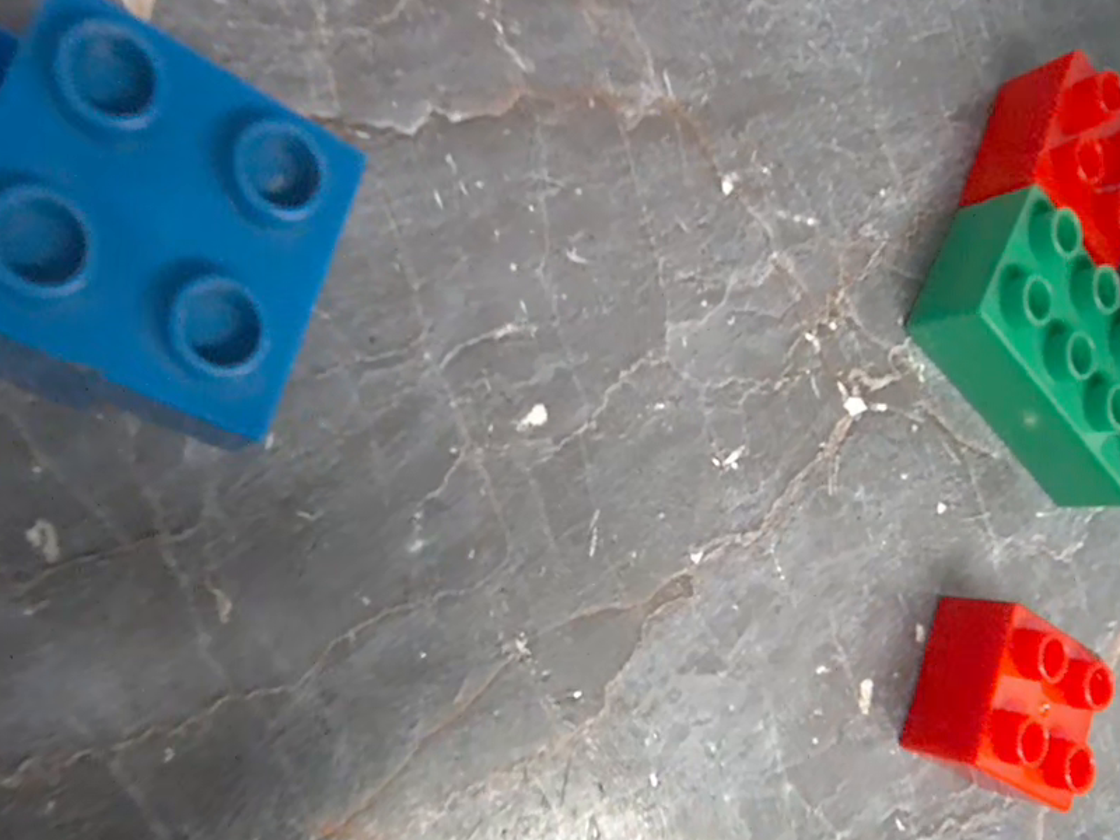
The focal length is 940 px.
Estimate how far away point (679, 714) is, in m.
0.167
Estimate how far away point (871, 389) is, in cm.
19.1
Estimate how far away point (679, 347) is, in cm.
16.8
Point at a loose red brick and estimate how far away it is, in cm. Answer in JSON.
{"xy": [1001, 699], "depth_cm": 18.2}
